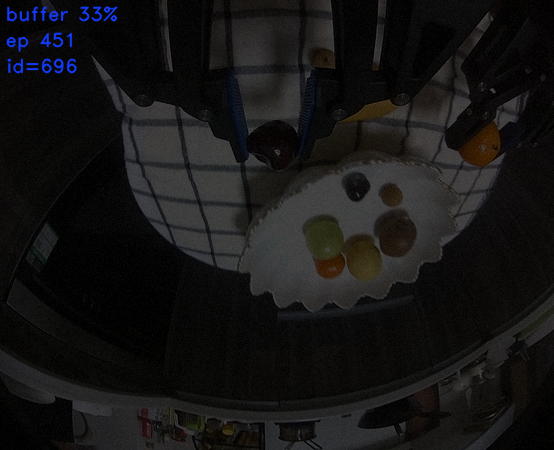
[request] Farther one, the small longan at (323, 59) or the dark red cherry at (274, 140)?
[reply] small longan
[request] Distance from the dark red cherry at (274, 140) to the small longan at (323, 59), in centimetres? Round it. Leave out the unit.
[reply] 10
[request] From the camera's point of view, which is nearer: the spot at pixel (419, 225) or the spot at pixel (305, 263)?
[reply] spot at pixel (419, 225)
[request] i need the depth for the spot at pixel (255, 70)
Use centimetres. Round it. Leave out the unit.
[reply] 16
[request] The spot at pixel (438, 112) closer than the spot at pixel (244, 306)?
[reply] yes
